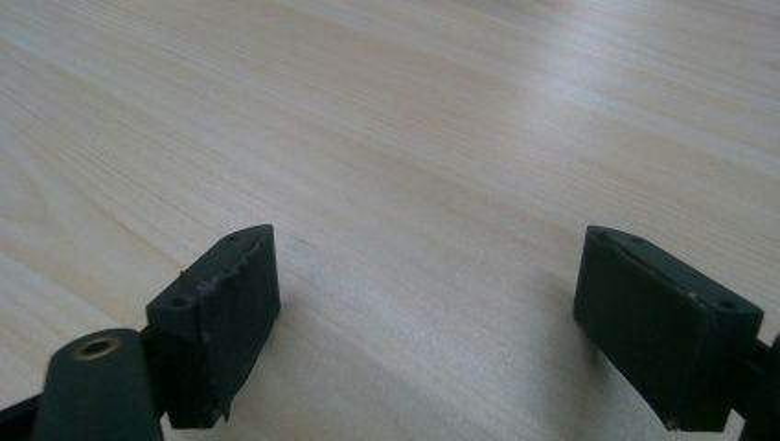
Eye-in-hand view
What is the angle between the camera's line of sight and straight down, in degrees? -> 32
